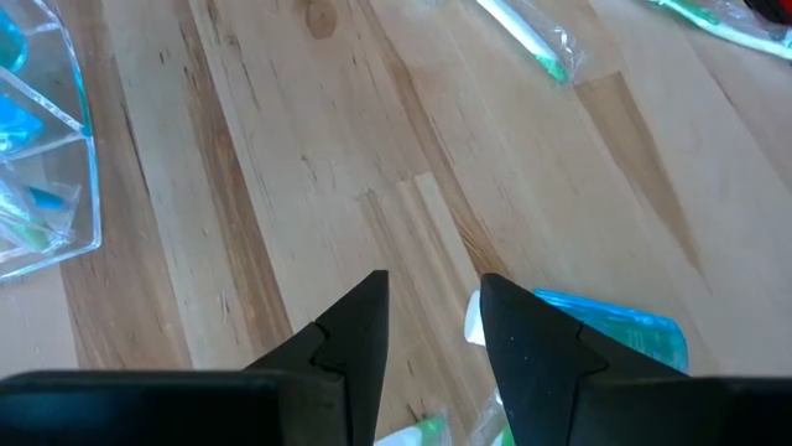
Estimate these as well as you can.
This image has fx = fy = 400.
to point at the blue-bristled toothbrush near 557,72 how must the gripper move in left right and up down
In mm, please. 77 mm to the right / 60 mm up
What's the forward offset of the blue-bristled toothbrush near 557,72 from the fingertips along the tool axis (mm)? 140 mm
